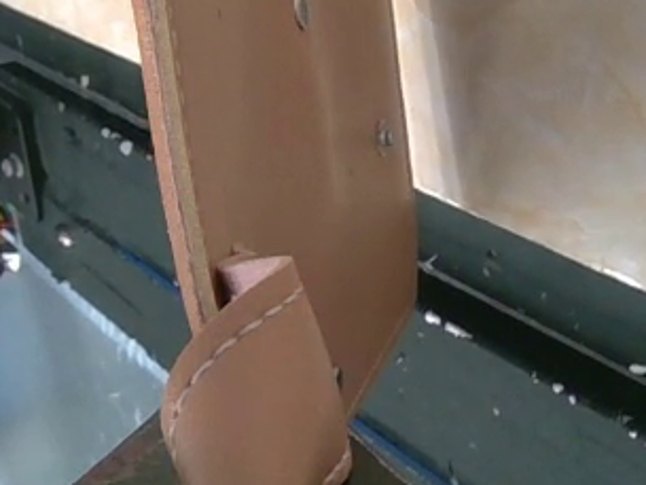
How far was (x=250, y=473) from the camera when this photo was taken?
0.08 meters

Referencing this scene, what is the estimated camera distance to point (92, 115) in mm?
427

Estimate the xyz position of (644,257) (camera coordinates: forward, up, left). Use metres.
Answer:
(0.216, -0.003, -0.074)

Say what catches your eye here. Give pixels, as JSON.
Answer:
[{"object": "holder", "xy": [280, 113]}]

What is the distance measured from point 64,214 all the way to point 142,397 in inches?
4.14

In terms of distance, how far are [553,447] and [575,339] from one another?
0.104 feet

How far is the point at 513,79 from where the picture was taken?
22.7 cm

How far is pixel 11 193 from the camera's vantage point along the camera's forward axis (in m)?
0.52

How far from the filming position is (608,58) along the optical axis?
0.20 m

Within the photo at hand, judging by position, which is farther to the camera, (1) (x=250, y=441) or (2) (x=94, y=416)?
(2) (x=94, y=416)

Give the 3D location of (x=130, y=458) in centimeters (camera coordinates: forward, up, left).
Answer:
(9.3, -2.2, 2.0)

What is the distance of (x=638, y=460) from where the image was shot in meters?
0.24

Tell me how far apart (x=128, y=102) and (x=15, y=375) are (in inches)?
13.82

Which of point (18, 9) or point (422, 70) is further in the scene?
point (18, 9)

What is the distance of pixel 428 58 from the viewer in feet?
0.81

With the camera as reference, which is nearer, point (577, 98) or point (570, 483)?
point (577, 98)

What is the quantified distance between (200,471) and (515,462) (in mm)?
209

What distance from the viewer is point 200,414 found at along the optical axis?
0.08 metres
